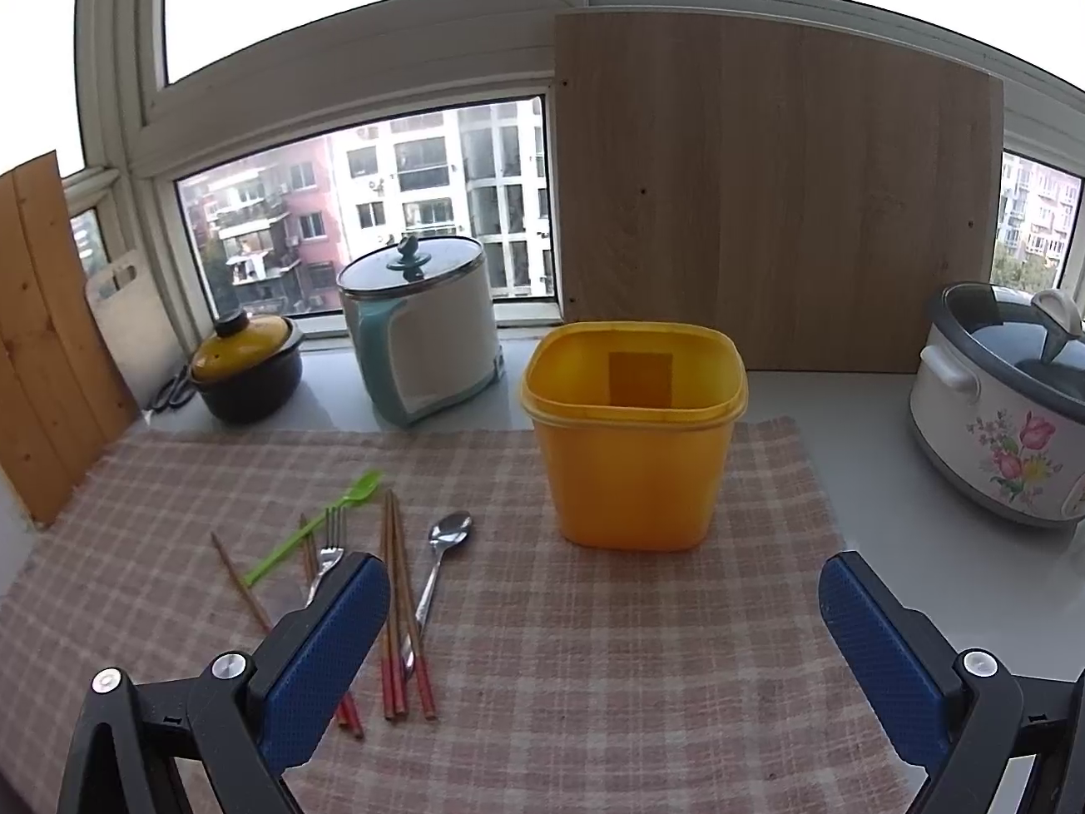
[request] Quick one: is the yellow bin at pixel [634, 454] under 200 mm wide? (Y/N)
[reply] Y
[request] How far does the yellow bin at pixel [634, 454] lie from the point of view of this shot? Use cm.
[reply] 31.0 cm
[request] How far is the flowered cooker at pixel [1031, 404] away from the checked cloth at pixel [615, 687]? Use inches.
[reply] 14.8 in
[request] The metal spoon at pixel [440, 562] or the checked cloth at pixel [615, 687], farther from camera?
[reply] the metal spoon
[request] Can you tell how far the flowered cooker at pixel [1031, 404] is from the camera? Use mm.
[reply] 301 mm
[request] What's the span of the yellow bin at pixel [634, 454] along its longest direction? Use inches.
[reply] 6.8 in
